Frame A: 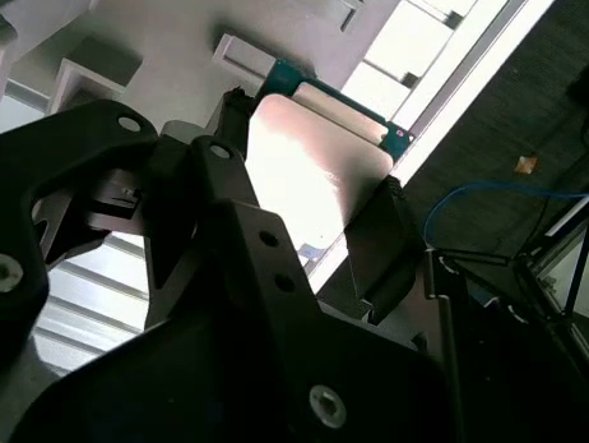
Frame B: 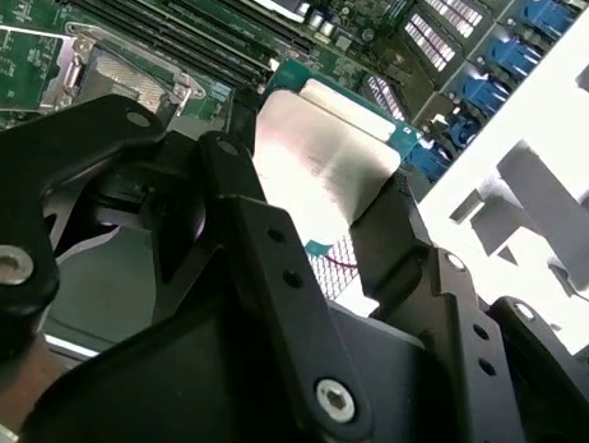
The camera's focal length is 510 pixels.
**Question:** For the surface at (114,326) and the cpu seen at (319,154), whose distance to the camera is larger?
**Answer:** the surface at (114,326)

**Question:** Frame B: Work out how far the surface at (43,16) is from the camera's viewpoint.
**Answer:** 31.4cm

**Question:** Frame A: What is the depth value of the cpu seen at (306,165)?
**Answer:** 14.9cm

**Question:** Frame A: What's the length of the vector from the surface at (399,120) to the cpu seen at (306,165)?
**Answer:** 17.8cm

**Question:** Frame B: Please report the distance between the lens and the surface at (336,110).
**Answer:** 15.3cm

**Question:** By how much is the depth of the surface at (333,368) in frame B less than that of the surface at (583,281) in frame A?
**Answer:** 125.7cm

